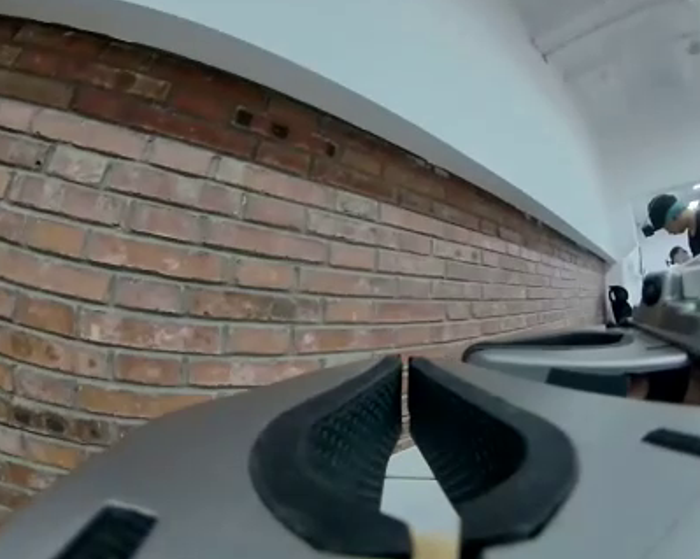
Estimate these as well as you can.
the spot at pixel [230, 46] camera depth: 13.0 in
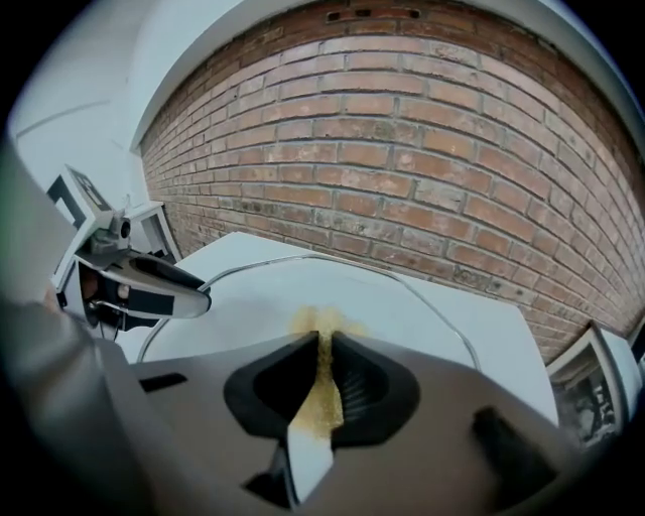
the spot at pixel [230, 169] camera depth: 18.6 in
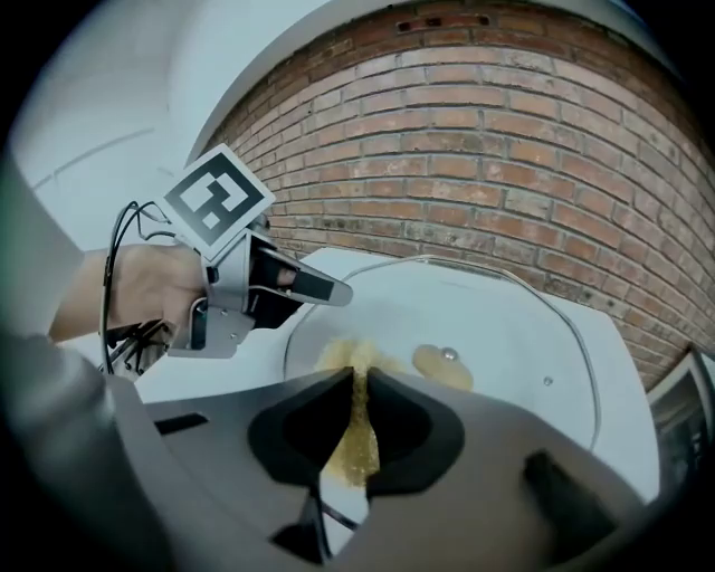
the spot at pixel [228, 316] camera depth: 4.3 in
